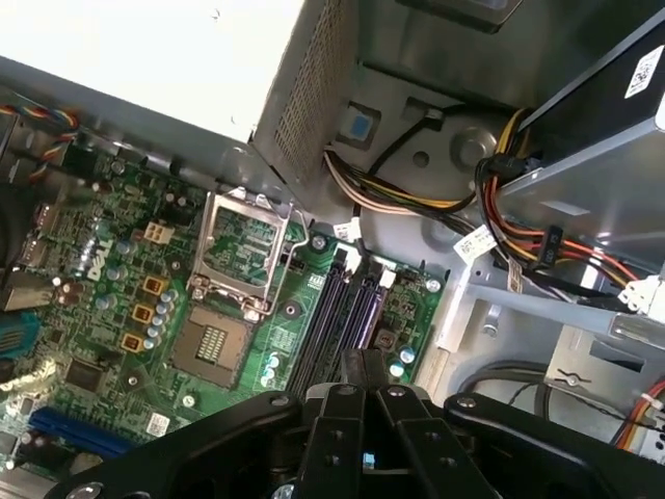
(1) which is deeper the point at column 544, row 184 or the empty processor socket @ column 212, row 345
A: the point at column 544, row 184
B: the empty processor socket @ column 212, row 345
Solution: B
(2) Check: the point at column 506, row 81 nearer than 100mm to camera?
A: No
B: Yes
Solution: A
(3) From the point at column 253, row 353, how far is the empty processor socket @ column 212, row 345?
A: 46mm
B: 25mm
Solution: B
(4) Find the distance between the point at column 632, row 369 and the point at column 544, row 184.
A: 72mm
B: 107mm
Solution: B
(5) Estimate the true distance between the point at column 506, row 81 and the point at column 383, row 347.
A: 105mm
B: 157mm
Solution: B
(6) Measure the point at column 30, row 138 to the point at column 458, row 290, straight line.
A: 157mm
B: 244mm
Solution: B
